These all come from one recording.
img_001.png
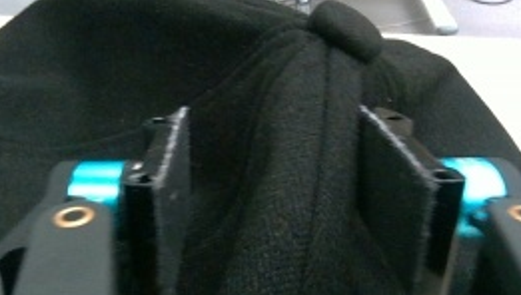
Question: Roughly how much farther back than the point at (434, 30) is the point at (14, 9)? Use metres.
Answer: 0.33

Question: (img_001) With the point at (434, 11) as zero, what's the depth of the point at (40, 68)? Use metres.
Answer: -1.39

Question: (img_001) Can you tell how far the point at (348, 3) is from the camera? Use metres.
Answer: 1.74

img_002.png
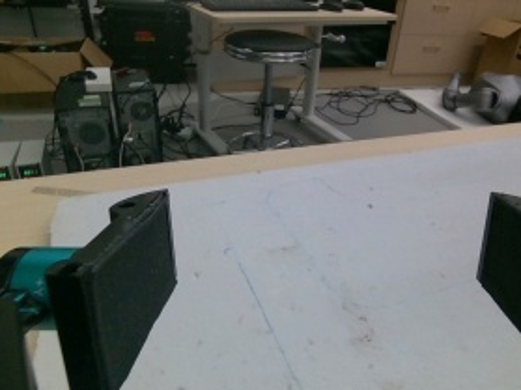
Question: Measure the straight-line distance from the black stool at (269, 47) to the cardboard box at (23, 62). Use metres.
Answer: 1.62

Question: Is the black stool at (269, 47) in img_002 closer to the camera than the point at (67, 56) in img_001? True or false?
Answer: false

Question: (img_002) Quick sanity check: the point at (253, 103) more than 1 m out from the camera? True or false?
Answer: true

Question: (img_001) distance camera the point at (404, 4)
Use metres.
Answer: 1.70

